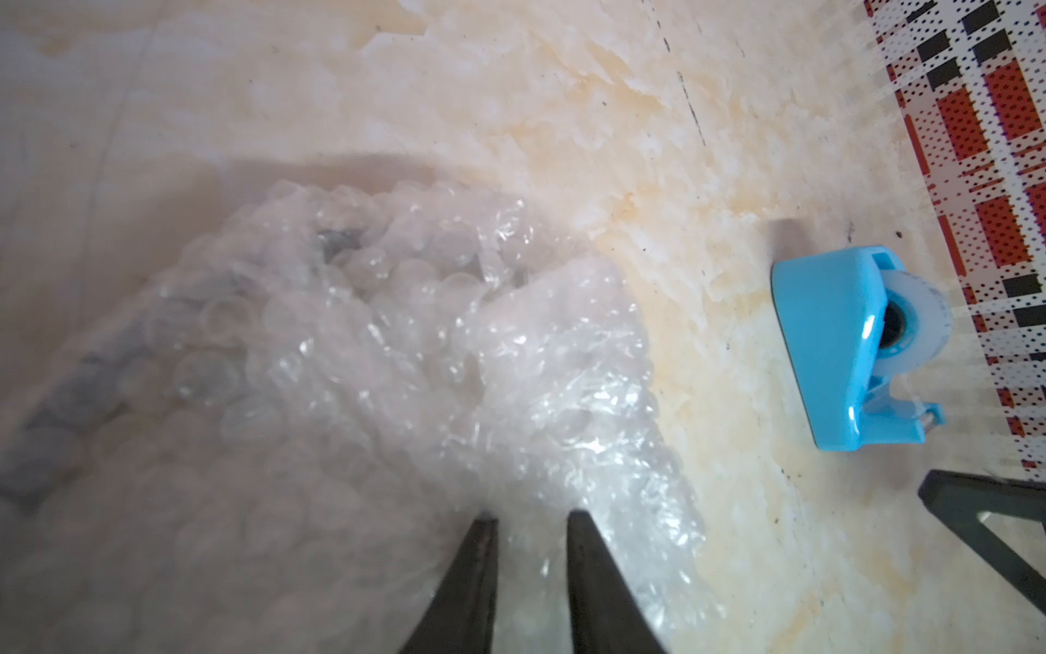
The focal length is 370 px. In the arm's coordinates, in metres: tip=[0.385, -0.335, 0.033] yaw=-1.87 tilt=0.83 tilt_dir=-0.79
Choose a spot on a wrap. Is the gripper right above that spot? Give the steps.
Wrap: pixel (395, 340)
Going straight down, the gripper lands at: (524, 530)
Gap right in the picture ≈ -0.036 m
Gap up in the picture ≈ 0.043 m
Picture right, in the arm's axes = (cos(yaw), sin(yaw)) = (cos(-1.87), sin(-1.87)) = (-0.295, -0.956)
Picture up, in the arm's axes = (-sin(yaw), cos(yaw)) = (0.956, -0.295)
Move = gap right · picture right + gap up · picture up = -0.036 · (-0.295, -0.956) + 0.043 · (0.956, -0.295) = (0.052, 0.022) m
Goal = tip + move = (0.385, -0.335) + (0.052, 0.022) = (0.437, -0.313) m
Length of the move = √(0.052² + 0.022²) = 0.056 m
Lined up (within 0.02 m)? 0.056 ≥ 0.02, so no
